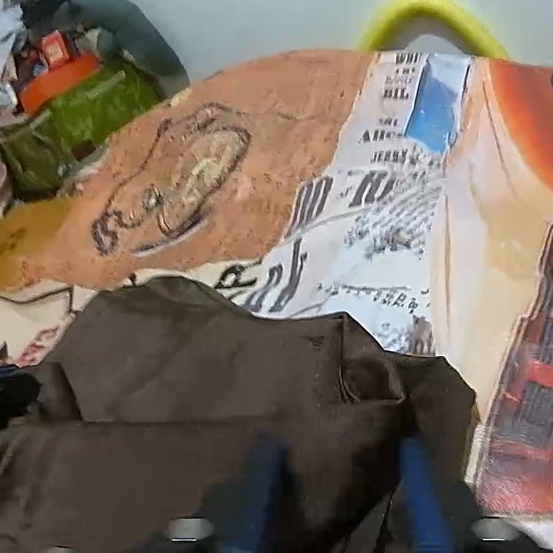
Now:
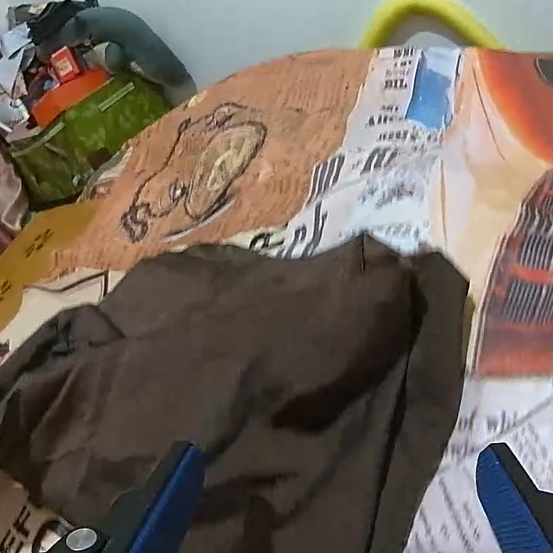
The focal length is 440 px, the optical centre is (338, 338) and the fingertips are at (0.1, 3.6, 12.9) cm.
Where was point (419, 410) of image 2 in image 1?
out of view
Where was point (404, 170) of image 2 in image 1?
[402, 208]
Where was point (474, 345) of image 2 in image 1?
[475, 467]
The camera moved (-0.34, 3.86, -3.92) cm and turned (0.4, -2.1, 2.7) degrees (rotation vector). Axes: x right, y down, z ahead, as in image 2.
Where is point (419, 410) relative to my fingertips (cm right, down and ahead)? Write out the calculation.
Same point in image 1: out of view, so can't triangulate
Depth by eye ≈ 15.6 cm
Right of the camera = (x - centre x) × depth / focal length = (419 - 338) × 15.6 / 440 = 2.9 cm
Down from the camera = (y - centre y) × depth / focal length = (410 - 338) × 15.6 / 440 = 2.6 cm
Offset = (right, down, depth) - fingertips = (2.9, 2.6, 15.6) - (0.1, 3.6, 12.9) = (2.8, -1.0, 2.7) cm
Between the fingers? no
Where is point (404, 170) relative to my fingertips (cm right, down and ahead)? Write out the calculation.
Same point in image 1: (402, 208)
Lens distortion: too large to triangulate
Depth by eye ≈ 27.4 cm
Right of the camera ≈ 4.4 cm
Down from the camera ≈ -11.2 cm
Offset = (right, down, depth) - fingertips = (4.4, -11.2, 27.4) - (0.1, 3.6, 12.9) = (4.3, -14.8, 14.5) cm
Between the fingers? no
